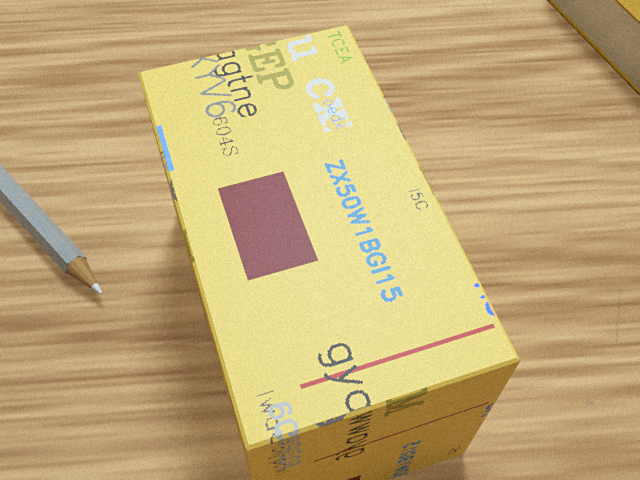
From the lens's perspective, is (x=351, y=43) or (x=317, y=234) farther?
(x=351, y=43)

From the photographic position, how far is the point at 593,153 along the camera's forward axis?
0.296 m

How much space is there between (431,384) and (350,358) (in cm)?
1.9

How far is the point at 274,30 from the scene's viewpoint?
1.086 feet

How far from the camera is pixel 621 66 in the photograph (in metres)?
0.318

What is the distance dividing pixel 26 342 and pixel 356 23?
0.194m

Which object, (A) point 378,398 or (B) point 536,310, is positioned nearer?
(A) point 378,398

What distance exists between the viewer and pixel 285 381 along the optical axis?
165mm

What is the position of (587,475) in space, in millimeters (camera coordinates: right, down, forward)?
(82, 72, 228)

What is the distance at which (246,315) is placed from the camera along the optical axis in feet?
0.569

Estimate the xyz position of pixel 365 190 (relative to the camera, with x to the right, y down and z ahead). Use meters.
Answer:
(0.012, -0.013, 0.193)

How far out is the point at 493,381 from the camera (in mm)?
175

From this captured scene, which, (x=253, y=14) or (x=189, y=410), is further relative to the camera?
(x=253, y=14)

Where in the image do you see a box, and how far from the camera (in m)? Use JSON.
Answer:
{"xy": [324, 264], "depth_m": 0.181}

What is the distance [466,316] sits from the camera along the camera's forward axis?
174 mm

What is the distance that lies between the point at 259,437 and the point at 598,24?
250 mm

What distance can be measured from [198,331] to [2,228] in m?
0.086

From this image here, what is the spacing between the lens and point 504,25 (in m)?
0.335
